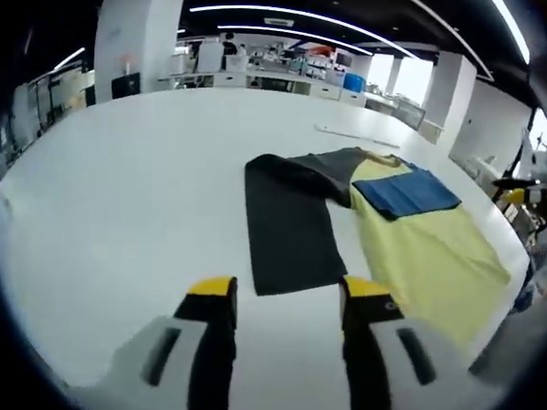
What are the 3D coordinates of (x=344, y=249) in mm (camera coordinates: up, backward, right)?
(-50, -198, 78)

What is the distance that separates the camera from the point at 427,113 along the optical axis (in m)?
2.96

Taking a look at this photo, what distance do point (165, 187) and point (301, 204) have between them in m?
0.19

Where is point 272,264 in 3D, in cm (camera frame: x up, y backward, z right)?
(-5.7, -17.8, -0.1)

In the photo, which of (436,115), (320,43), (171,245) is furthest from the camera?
(320,43)

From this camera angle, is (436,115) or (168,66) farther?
(436,115)

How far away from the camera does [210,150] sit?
329mm

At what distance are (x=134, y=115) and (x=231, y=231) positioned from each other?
0.64 metres

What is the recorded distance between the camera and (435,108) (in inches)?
106.27

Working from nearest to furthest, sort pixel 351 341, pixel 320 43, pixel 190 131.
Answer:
pixel 351 341 → pixel 190 131 → pixel 320 43

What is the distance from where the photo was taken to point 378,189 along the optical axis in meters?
0.28

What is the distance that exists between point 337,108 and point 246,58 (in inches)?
69.59

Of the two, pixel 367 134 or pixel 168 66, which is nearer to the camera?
pixel 367 134

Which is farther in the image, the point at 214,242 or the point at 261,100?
the point at 261,100

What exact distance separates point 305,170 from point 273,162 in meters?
0.05

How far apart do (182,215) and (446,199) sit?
0.49 meters

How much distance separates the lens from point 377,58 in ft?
15.80

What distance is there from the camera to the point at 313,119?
1.848ft

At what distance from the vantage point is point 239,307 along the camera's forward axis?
5.58 inches

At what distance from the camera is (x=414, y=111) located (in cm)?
195.4

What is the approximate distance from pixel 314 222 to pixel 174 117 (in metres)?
0.50

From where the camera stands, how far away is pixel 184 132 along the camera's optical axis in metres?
0.38

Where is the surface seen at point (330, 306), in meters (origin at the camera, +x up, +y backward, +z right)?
(-0.090, -0.148, 0.048)
